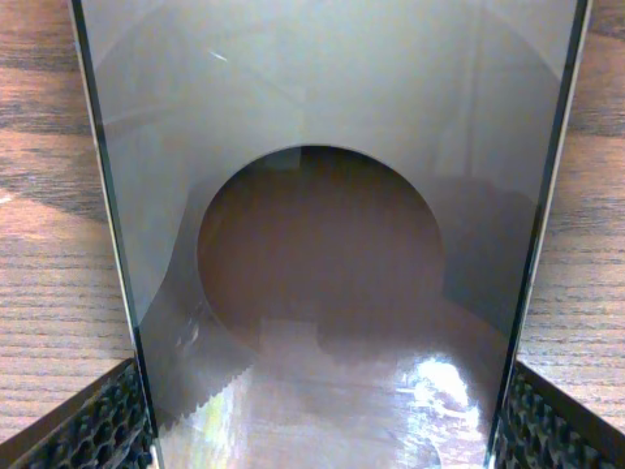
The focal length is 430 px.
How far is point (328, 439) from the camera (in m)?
0.09
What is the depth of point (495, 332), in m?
0.08
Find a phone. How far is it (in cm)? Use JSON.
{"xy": [328, 132], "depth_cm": 7.0}
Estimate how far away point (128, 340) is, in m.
0.10
